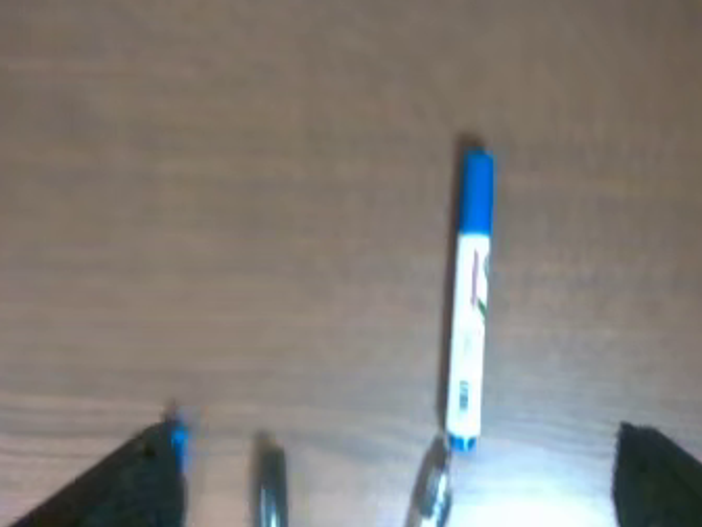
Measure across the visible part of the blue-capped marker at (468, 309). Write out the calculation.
Real span: about 14.3 cm
Edge pixels: (461, 451), (478, 150)
Span in pixels = sqrt((478 - 461)^2 + (451 - 150)^2) = 301 px
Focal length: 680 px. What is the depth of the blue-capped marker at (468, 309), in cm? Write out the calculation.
Depth = focal length * real span / span in pixels = 680 * 14.3 / 301 = 32.3 cm
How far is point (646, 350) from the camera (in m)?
0.345
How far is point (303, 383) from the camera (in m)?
0.321
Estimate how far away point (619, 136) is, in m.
0.345
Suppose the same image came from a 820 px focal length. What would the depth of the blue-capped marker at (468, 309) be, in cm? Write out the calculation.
Depth = focal length * real span / span in pixels = 820 * 14.3 / 301 = 39.0 cm
